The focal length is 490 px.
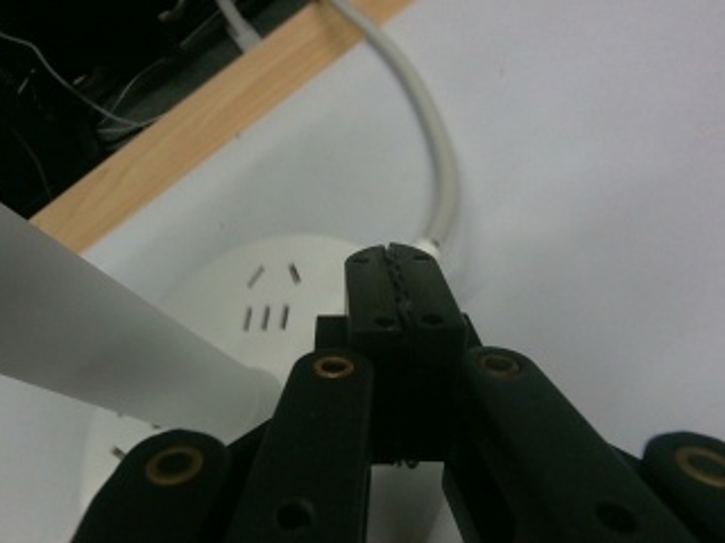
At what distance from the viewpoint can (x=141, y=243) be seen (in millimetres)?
229

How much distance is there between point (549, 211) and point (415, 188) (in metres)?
0.049

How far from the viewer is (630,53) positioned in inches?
7.20

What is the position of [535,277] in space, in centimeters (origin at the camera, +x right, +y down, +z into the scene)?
(5.4, 0.2, 15.5)

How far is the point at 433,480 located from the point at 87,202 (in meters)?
0.289

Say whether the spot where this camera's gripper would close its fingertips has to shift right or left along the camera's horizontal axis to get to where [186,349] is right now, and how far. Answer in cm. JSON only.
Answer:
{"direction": "left", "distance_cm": 4.1}

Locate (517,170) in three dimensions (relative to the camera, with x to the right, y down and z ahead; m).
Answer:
(0.054, -0.036, 0.176)

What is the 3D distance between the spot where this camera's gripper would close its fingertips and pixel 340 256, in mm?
37

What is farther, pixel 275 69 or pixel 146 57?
pixel 146 57

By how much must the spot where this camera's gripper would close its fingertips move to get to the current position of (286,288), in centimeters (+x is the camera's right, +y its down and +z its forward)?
(-2.7, -0.2, 3.5)

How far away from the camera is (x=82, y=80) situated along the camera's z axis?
1.517 metres

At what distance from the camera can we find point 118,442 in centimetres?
13.5

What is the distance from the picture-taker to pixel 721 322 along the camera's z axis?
0.431ft

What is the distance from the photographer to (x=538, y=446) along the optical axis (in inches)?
2.27

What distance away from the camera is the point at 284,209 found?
0.207 metres

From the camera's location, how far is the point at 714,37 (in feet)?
0.569

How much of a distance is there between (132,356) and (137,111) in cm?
166.5

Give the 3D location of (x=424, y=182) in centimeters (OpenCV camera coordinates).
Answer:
(2.3, -3.4, 18.7)

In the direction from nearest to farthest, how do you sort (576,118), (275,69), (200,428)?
(200,428) < (576,118) < (275,69)

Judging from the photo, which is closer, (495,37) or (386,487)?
(386,487)

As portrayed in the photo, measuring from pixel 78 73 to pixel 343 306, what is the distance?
5.707ft

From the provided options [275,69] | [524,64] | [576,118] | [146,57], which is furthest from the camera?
[146,57]

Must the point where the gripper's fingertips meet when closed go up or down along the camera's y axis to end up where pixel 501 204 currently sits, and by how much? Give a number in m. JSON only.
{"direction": "up", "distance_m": 0.031}

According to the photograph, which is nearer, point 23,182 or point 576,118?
point 576,118

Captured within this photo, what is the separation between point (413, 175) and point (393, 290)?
108 mm

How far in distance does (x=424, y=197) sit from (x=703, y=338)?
0.095m

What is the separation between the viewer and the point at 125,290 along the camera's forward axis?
0.295 ft
